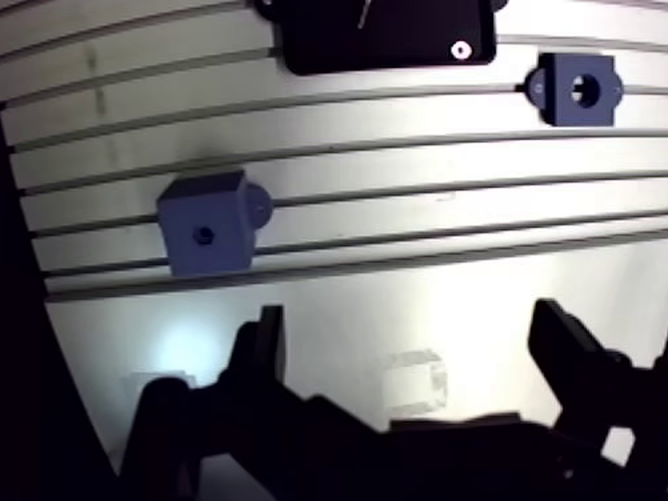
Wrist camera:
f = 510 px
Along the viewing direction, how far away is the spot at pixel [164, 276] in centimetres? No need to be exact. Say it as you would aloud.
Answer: Fifty-three centimetres
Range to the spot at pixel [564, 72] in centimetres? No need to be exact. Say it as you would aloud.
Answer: Forty-five centimetres
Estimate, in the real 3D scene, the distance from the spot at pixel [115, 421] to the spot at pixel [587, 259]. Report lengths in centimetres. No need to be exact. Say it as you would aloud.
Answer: Sixty-two centimetres
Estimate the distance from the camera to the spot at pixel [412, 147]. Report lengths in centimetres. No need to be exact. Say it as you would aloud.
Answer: Fifty centimetres
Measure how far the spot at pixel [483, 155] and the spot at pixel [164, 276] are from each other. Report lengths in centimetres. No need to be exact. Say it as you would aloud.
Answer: Thirty-six centimetres
